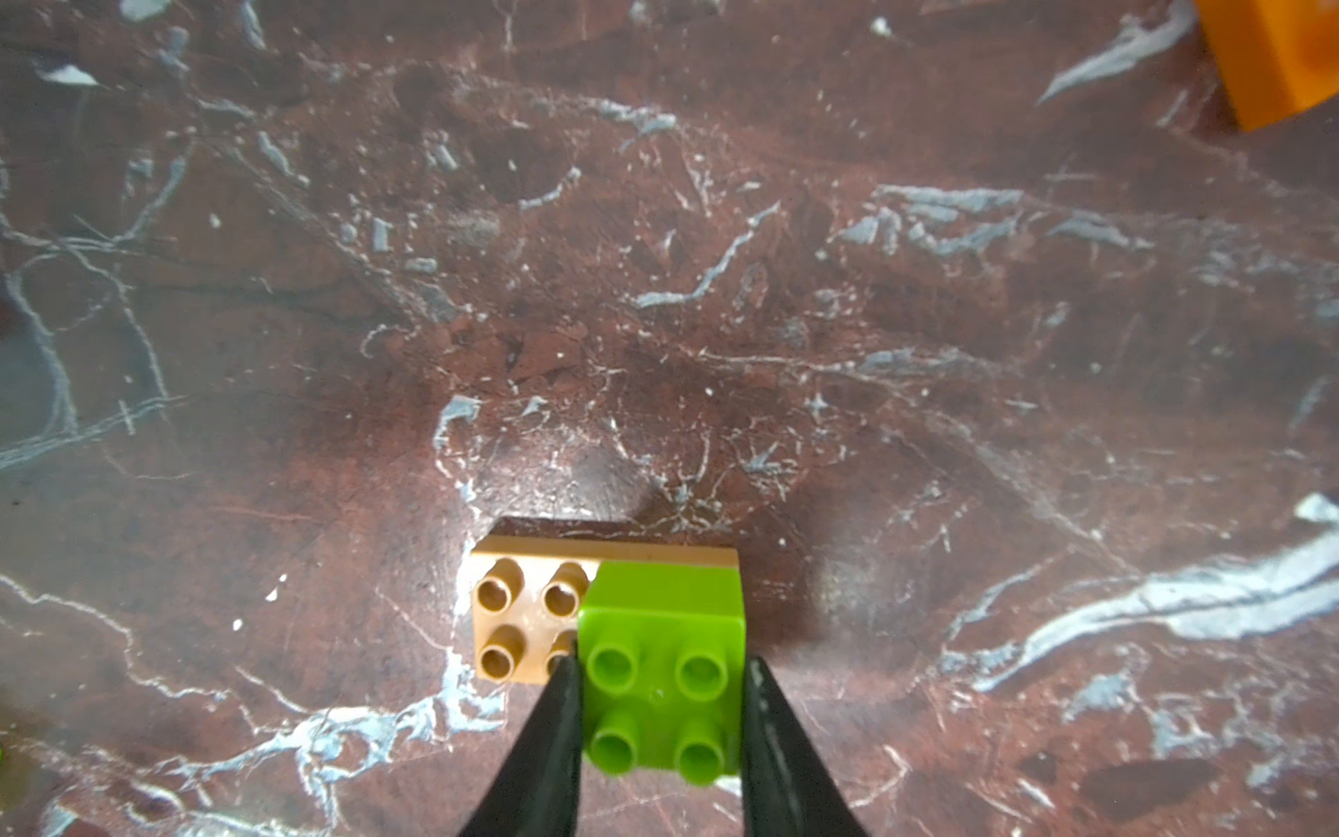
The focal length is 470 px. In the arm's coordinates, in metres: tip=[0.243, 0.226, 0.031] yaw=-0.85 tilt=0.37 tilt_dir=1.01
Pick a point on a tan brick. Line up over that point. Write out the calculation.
Tan brick: pixel (522, 615)
Spot straight below the gripper: (661, 679)
Offset right in the image ≈ -0.034 m
Offset up in the image ≈ 0.006 m
Image right, in the arm's axes = (cos(yaw), sin(yaw)) = (cos(-0.85), sin(-0.85)) = (0.660, -0.751)
Image up, in the arm's axes = (-sin(yaw), cos(yaw)) = (0.751, 0.660)
Move = offset right × image right + offset up × image up = -0.034 × (0.660, -0.751) + 0.006 × (0.751, 0.660) = (-0.018, 0.029) m
Goal = tip + move = (0.243, 0.226) + (-0.018, 0.029) = (0.225, 0.255) m
Length of the move = √((-0.018)² + 0.029²) = 0.034 m
Lined up to begin with (within 0.02 m)? 0.034 ≥ 0.02, so no
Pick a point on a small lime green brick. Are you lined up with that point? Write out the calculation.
Small lime green brick: pixel (662, 615)
Spot straight below the gripper: (661, 679)
Offset right in the image ≈ 0.001 m
Offset up in the image ≈ 0.016 m
Image right, in the arm's axes = (cos(yaw), sin(yaw)) = (cos(-0.85), sin(-0.85)) = (0.660, -0.751)
Image up, in the arm's axes = (-sin(yaw), cos(yaw)) = (0.751, 0.660)
Move = offset right × image right + offset up × image up = 0.001 × (0.660, -0.751) + 0.016 × (0.751, 0.660) = (0.013, 0.010) m
Goal = tip + move = (0.243, 0.226) + (0.013, 0.010) = (0.256, 0.236) m
Length of the move = √(0.013² + 0.010²) = 0.016 m
Lined up (within 0.02 m)? 0.016 < 0.02, so yes
